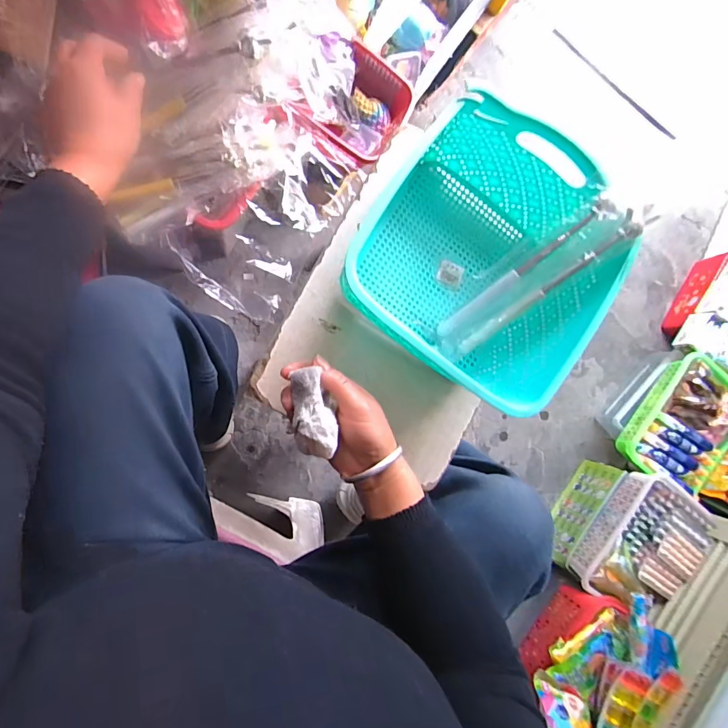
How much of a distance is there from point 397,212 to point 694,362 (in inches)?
32.74

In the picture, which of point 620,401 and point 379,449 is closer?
point 379,449

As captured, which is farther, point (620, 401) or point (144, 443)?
point (620, 401)

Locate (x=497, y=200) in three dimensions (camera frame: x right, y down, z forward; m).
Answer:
(0.138, -0.175, 0.471)

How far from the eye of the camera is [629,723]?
0.753 metres

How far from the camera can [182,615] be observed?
380mm

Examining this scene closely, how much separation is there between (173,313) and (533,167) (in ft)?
1.238

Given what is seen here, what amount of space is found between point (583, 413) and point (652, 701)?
1.752ft

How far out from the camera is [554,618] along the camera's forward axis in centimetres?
86.1

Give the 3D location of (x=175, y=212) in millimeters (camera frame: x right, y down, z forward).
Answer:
(-240, -190, 510)

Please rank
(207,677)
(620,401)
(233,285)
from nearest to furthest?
1. (207,677)
2. (233,285)
3. (620,401)

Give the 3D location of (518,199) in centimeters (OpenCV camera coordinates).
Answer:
(15.7, -17.1, 46.2)

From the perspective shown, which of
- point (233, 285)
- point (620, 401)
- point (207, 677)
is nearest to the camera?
point (207, 677)

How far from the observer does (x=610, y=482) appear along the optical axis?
90.8 cm

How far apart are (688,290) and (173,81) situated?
3.835ft

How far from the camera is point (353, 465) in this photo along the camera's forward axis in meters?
0.375

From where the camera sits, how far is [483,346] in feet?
1.570

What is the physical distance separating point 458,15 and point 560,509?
37.66 inches

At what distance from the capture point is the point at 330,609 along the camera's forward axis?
0.393 m

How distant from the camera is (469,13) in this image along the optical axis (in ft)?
2.168

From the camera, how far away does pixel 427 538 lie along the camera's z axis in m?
0.383

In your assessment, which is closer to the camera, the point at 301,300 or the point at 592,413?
the point at 301,300

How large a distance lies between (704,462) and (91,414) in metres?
1.115
